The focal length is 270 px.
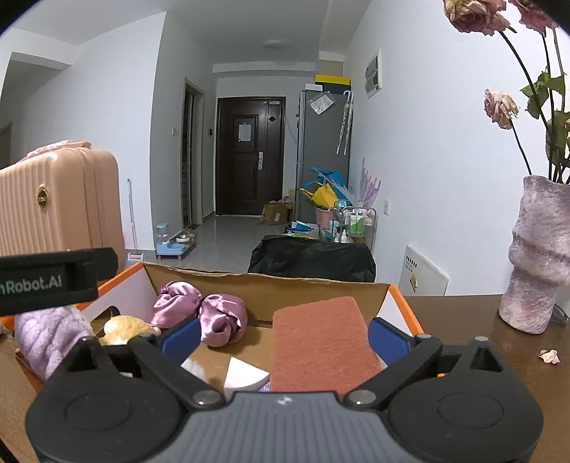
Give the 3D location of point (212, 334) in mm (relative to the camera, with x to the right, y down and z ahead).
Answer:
(-75, 79, 259)

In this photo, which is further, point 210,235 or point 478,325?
point 210,235

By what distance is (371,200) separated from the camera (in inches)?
76.23

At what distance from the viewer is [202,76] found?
124.60 inches

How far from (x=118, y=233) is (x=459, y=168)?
107.7 centimetres

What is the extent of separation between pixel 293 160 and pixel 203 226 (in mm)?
1900

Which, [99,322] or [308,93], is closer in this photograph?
[99,322]

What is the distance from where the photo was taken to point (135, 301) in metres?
0.297

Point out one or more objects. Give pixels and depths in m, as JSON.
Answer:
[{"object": "orange-rimmed cardboard box", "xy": [265, 290], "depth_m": 0.318}]

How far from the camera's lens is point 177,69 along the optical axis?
7.732 feet

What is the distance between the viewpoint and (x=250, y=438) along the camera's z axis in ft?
0.140

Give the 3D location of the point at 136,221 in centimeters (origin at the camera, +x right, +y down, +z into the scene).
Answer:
(-155.6, -37.1, 244.8)

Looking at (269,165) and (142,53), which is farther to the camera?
(269,165)

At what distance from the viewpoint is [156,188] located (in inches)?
97.67

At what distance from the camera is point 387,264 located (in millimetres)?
1583

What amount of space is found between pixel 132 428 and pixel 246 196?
4.733m

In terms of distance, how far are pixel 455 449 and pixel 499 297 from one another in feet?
1.810

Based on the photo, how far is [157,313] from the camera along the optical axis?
0.270 metres
